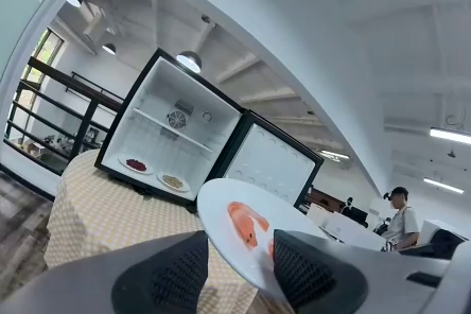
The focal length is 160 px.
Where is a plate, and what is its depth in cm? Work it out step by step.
Position in the image: (159, 175)
Edges: (157, 173), (188, 189)
Span in the image = sqrt((188 - 157)^2 + (189 - 173)^2) = 35 px
Real span ≈ 14.9 cm
Depth = focal length * real span / span in the image = 160 * 14.9 / 35 = 68.1 cm
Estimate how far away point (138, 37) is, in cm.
375.2
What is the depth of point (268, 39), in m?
1.436
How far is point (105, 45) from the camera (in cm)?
332.2
